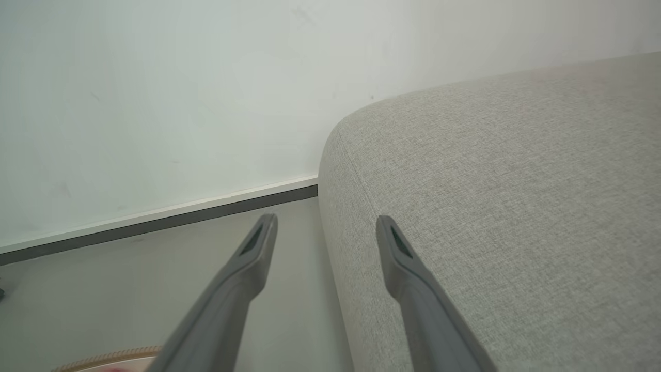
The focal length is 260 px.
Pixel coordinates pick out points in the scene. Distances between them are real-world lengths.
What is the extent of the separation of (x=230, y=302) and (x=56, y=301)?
798 millimetres

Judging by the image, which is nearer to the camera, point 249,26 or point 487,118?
point 487,118

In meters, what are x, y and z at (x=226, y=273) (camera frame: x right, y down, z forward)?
(-0.031, 0.020, 0.076)

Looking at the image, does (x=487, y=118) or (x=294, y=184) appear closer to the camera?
(x=487, y=118)

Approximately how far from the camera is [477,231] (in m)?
0.158

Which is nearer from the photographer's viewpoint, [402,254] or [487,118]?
[402,254]

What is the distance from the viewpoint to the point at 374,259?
0.193 m

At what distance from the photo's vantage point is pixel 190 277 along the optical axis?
1.876 feet

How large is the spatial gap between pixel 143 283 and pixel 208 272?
0.498 feet

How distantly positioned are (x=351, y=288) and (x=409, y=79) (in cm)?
51.7

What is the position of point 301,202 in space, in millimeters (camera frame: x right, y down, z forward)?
(-80, -13, 720)

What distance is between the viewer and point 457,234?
16.2 centimetres

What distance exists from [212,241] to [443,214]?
61.0 centimetres

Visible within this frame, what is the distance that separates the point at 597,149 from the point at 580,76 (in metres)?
0.150

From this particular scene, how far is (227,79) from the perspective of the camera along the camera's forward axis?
492 mm

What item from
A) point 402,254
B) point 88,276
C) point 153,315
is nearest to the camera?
point 402,254

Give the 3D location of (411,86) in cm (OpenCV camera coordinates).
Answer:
(18.7, -27.4, 56.5)

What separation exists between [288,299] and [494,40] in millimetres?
705

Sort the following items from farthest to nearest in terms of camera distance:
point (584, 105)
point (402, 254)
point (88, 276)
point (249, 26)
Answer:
point (88, 276), point (249, 26), point (584, 105), point (402, 254)

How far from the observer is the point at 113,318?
0.514 metres

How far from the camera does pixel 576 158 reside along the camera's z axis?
17.0 cm

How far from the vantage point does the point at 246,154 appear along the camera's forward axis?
0.602 meters

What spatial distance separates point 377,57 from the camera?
0.515 metres
